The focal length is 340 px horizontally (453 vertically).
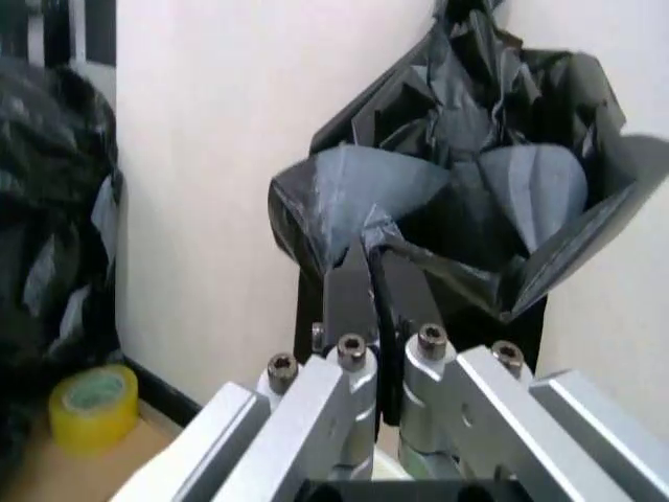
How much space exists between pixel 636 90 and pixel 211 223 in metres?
0.57

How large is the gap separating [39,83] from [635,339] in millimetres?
928

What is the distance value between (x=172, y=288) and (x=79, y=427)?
21.6 centimetres

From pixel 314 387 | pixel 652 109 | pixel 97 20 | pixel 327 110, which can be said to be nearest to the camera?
pixel 314 387

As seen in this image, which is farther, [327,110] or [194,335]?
[194,335]

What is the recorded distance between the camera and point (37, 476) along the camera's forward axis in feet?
1.54

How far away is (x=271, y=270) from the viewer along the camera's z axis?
541 millimetres

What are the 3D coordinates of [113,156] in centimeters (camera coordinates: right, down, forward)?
(-41.8, -13.8, 64.7)

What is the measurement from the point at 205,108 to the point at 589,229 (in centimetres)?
54.7

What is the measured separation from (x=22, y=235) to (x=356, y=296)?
2.129ft

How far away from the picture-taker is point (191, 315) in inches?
24.86

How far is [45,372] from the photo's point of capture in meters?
0.51

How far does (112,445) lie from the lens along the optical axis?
535 mm

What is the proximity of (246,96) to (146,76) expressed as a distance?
22.3cm

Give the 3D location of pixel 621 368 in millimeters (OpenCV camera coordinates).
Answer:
(313, 94, 359)

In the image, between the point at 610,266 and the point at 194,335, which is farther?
the point at 194,335

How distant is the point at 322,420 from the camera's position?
0.07 meters

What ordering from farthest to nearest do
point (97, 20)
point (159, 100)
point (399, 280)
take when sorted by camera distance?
point (97, 20) > point (159, 100) > point (399, 280)

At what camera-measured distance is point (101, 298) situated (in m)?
0.66

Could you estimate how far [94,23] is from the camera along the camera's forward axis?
1121 mm

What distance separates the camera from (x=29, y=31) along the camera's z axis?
0.85m

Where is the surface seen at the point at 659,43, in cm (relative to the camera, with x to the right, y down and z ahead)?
(31.1, -14.8, 31.8)

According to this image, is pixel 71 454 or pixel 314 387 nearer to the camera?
pixel 314 387
